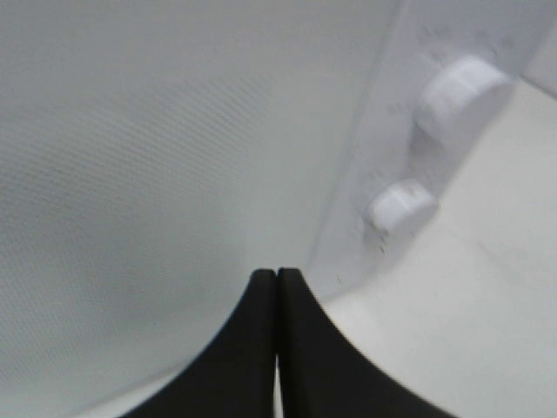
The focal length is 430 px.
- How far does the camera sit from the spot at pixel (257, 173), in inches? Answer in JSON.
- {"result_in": 6.1}
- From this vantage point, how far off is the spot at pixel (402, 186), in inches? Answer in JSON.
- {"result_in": 8.3}
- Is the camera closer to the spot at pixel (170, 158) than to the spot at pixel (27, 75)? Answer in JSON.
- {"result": false}
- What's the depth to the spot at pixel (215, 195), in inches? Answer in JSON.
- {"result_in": 6.0}
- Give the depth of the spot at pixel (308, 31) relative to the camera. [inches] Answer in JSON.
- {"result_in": 4.8}
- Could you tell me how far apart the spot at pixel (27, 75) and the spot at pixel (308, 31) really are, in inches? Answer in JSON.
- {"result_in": 2.8}
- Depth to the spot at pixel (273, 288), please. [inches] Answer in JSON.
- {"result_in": 4.1}
